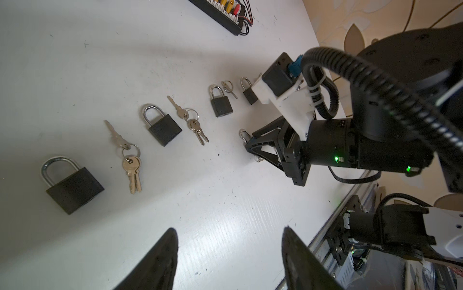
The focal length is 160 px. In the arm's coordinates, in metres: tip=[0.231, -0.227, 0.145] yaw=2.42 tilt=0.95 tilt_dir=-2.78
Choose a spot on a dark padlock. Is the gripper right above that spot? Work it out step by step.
Dark padlock: at (78, 188)
Spot straight below the gripper: (169, 221)
Offset right in the image ~ -0.092 m
Offset up in the image ~ 0.031 m
Image right, in the arm's axes = (cos(yaw), sin(yaw)) = (cos(2.42), sin(2.42)) = (-0.751, 0.661)
Image up, in the arm's axes = (-sin(yaw), cos(yaw)) = (-0.661, -0.751)
Move = offset right * image right + offset up * image up = -0.092 * (-0.751, 0.661) + 0.031 * (-0.661, -0.751) = (0.049, -0.084) m
Target = tip + move = (0.231, -0.227) + (0.049, -0.084) = (0.280, -0.311) m
Distance to move = sqrt(0.049**2 + (-0.084)**2) = 0.097 m
Lined up (within 0.02 m)? 0.097 >= 0.02, so no
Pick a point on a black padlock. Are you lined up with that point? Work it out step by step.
Black padlock: at (222, 108)
Spot straight below the gripper: (169, 221)
Offset right in the image ~ 0.061 m
Offset up in the image ~ 0.160 m
Image right, in the arm's axes = (cos(yaw), sin(yaw)) = (cos(2.42), sin(2.42)) = (-0.751, 0.661)
Image up, in the arm's axes = (-sin(yaw), cos(yaw)) = (-0.661, -0.751)
Move = offset right * image right + offset up * image up = 0.061 * (-0.751, 0.661) + 0.160 * (-0.661, -0.751) = (-0.152, -0.080) m
Target = tip + move = (0.231, -0.227) + (-0.152, -0.080) = (0.079, -0.307) m
Distance to move = sqrt((-0.152)**2 + (-0.080)**2) = 0.172 m
Lined up (within 0.02 m)? 0.172 >= 0.02, so no
